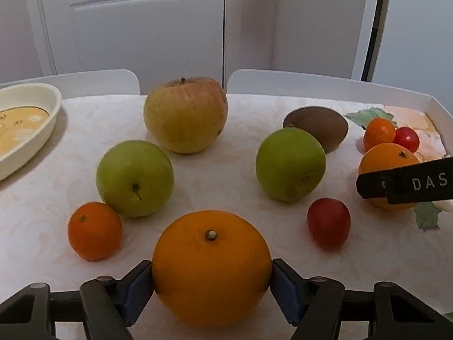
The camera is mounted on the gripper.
**Question:** Based on real dimensions, which is larger, the small orange at pixel x=94, y=231 or the green apple at pixel x=136, y=172?
**Answer:** the green apple

**Question:** Hey, the place where the green apple at pixel x=136, y=172 is: how would the small orange at pixel x=94, y=231 have to move to get there, in the camera's left/right, up/down and forward/back?
**Answer:** 2.3 cm to the right, 3.7 cm up and 1.5 cm forward

